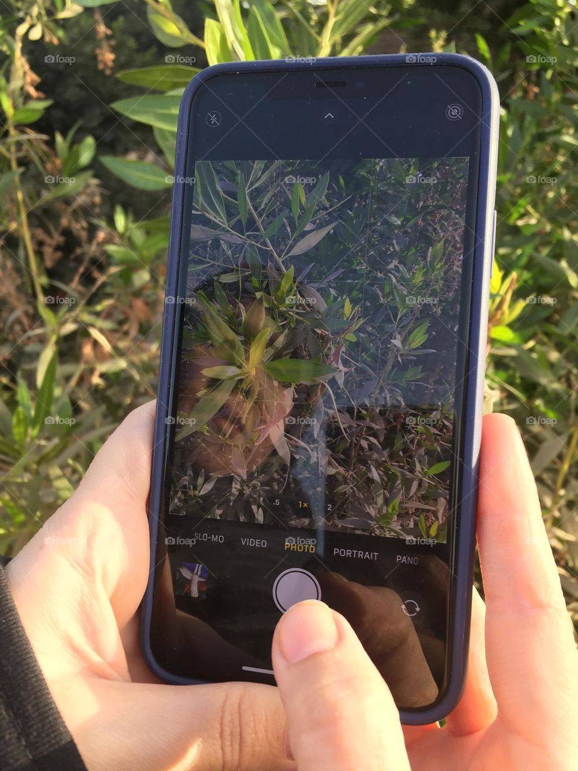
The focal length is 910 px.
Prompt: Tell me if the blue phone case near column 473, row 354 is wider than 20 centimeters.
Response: nope

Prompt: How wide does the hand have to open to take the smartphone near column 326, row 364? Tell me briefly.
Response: I'd estimate 7.4 centimeters.

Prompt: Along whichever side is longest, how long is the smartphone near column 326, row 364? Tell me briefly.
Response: It comes to about 14.7 centimeters.

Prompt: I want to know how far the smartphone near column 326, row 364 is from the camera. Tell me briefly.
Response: Approximately 21.2 centimeters.

